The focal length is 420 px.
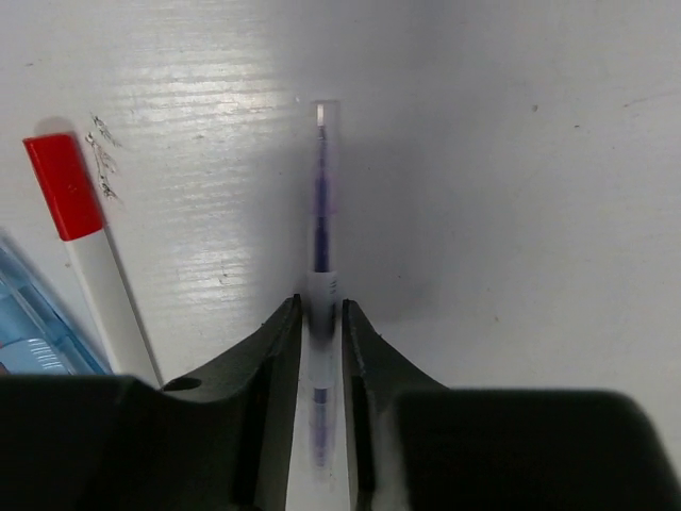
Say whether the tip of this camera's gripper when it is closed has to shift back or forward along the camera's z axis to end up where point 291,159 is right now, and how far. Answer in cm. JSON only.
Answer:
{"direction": "back", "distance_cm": 1.9}

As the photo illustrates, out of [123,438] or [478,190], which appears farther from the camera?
[478,190]

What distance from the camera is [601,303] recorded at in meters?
0.159

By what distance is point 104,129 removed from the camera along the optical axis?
12.3 centimetres

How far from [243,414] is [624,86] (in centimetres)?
14.3

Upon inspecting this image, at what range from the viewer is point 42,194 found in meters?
0.130

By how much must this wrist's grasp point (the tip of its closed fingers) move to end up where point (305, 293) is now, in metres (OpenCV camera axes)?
(-0.006, -0.005, 0.000)

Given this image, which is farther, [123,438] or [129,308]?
[129,308]

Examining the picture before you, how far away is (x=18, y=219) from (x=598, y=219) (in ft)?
0.639

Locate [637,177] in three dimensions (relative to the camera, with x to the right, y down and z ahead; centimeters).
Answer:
(10.1, -2.7, 13.9)

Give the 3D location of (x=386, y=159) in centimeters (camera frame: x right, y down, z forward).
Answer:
(1.5, -3.1, 13.2)

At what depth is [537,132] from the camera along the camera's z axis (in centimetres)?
13.2

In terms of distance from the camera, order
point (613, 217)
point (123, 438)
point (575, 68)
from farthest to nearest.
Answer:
point (613, 217) → point (575, 68) → point (123, 438)

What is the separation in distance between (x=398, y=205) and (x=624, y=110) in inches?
3.02

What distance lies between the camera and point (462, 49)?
4.74 inches

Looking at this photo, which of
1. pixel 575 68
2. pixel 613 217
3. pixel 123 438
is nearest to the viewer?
pixel 123 438

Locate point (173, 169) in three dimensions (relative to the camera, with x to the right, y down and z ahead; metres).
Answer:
(-0.051, -0.028, 0.129)

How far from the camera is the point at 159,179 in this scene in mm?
130

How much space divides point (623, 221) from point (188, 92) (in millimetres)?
151

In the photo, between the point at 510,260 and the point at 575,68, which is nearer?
the point at 575,68

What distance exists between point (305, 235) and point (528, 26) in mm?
91

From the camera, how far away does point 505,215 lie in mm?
142

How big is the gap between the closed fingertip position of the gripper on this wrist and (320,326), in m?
0.007

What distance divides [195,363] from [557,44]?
162mm

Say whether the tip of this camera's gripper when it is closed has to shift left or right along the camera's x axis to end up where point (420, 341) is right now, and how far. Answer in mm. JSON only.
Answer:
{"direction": "right", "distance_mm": 38}

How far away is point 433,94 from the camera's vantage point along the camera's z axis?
0.410 feet

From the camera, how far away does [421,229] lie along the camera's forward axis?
0.467 feet
